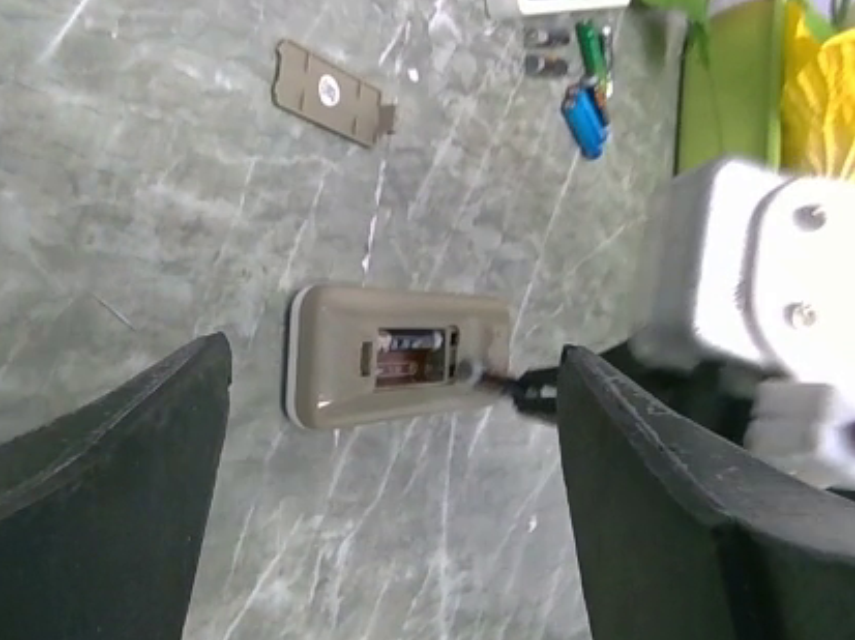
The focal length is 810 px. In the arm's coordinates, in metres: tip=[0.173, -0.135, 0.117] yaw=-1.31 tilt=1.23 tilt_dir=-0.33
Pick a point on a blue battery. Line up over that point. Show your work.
Blue battery: at (582, 112)
Spot straight below the gripper: (48, 333)
Gap right in the image ≈ 0.311 m
Gap up in the image ≈ 0.111 m
Image right, in the arm's axes = (cos(yaw), sin(yaw)) = (cos(-1.31), sin(-1.31)) = (0.258, -0.966)
Image up, in the arm's axes = (-sin(yaw), cos(yaw)) = (0.966, 0.258)
Move = gap right × image right + gap up × image up = 0.311 × (0.258, -0.966) + 0.111 × (0.966, 0.258) = (0.187, -0.272) m
New position = tip + move = (0.173, -0.135) + (0.187, -0.272) = (0.360, -0.407) m
Length of the move = √(0.187² + (-0.272)²) = 0.330 m
Lined up already (within 0.02 m)? 0.330 ≥ 0.02, so no
